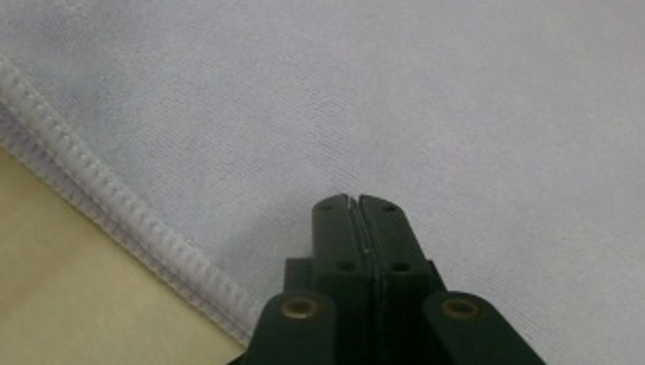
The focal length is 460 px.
depth order the spot at pixel [283, 45] vs the cloth at [455, 88] - farther: cloth at [455, 88]
estimated depth of the spot at pixel [54, 228] (inches): 4.2
depth reading for the spot at pixel [7, 287] (inches): 3.9
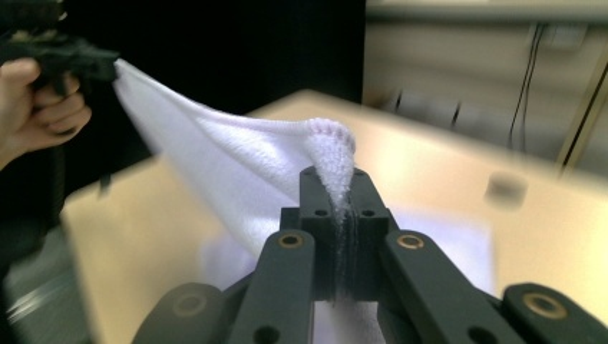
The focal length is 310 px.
depth order the spot at pixel [366, 197] vs the knitted cloth at [235, 165] - farther: knitted cloth at [235, 165]
estimated depth of the spot at pixel [363, 251] (inches): 3.1
depth reading for the spot at pixel [198, 274] (inches): 17.1
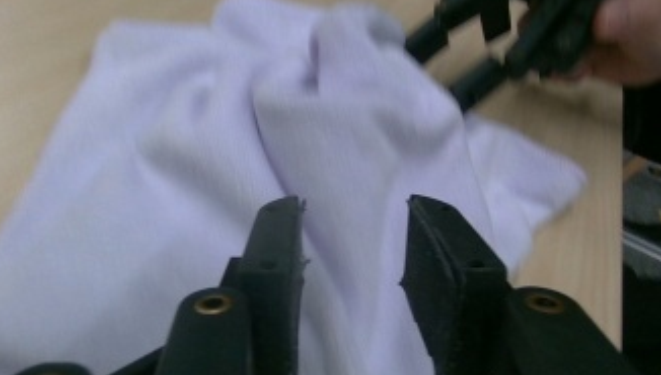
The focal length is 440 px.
depth order the spot at pixel [615, 90] vs the spot at pixel [526, 203] - farther: spot at pixel [615, 90]
estimated depth of the towel at [187, 165] (inches): 7.4
depth reading for the spot at pixel [414, 49] (inches): 10.8
